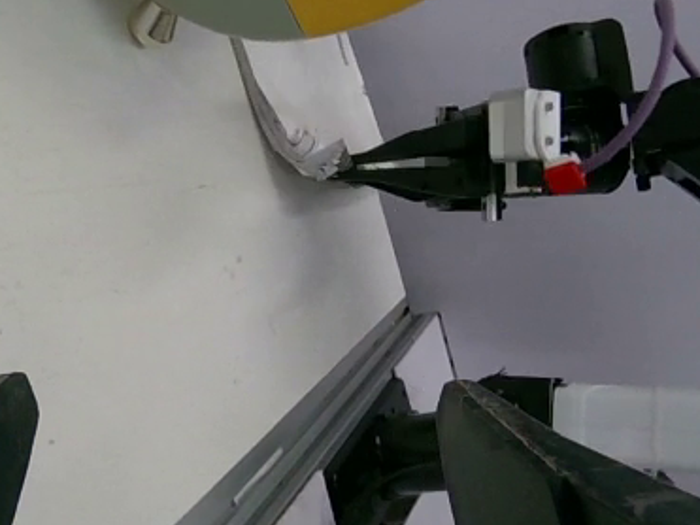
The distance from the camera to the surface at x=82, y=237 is 33.0 cm.
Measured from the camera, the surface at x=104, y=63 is 37.8 cm away.
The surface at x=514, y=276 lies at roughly 83.3 cm from the camera.
